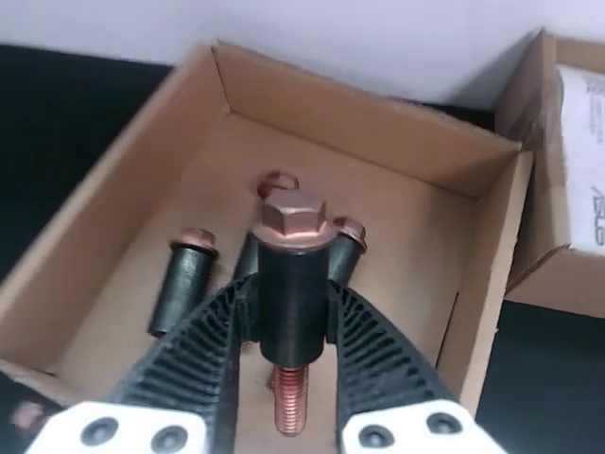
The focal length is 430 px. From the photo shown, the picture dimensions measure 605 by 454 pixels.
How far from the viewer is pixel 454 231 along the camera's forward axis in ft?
0.702

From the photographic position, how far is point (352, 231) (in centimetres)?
19.5

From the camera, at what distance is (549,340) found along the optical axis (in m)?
0.189

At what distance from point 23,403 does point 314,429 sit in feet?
0.407

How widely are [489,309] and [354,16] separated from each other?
0.510 feet

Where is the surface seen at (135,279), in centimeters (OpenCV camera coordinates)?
(-8.0, 2.8, 21.0)

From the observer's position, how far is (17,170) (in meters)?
0.240

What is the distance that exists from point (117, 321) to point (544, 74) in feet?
0.751

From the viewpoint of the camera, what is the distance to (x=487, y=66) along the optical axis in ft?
0.751

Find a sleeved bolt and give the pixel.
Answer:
[294,269]

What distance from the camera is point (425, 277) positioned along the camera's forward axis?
7.97 inches

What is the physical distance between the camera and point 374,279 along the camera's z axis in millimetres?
204

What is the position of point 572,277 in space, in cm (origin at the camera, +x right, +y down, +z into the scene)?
(10.8, 2.2, 17.2)

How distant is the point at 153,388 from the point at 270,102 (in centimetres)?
18.3

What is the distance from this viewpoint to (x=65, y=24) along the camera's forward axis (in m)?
0.263

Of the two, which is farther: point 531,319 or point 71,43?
point 71,43

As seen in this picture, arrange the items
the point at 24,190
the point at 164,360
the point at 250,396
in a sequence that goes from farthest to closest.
1. the point at 24,190
2. the point at 250,396
3. the point at 164,360

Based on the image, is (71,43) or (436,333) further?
(71,43)
